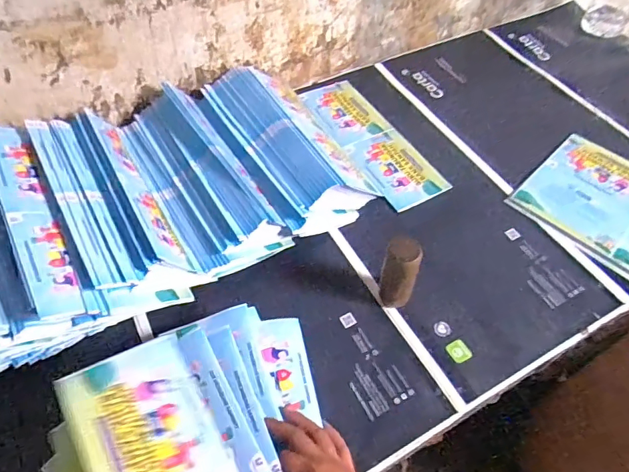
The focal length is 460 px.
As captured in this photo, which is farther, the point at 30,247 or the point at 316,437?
the point at 30,247

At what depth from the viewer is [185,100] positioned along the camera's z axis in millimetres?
709

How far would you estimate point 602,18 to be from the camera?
103.3 cm

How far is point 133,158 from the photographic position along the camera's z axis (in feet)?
2.238

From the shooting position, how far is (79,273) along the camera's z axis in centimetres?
50.8

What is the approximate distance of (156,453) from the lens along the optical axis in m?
0.401

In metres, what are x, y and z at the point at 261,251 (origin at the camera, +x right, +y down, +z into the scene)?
(-0.072, 0.020, 0.618)

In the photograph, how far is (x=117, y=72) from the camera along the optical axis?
0.678 metres

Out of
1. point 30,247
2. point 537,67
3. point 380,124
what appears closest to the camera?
point 30,247

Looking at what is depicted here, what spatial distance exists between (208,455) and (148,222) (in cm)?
28.0

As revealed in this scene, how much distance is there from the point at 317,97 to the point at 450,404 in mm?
562

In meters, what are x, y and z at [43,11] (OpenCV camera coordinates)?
(-0.346, -0.286, 0.573)

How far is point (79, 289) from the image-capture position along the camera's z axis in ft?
1.628

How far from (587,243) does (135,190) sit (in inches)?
24.76

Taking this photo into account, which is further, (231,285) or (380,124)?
(380,124)

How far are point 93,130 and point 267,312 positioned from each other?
352mm

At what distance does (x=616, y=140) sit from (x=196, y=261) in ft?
2.447

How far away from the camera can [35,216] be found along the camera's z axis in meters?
0.538

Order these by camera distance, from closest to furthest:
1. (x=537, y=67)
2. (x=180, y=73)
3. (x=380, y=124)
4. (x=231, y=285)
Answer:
(x=231, y=285), (x=180, y=73), (x=380, y=124), (x=537, y=67)

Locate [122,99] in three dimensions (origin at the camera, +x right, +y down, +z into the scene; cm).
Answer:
(-30.2, -21.5, 70.9)

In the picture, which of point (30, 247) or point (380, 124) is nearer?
point (30, 247)

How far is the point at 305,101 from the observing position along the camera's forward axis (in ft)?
2.711

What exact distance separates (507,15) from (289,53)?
584 millimetres
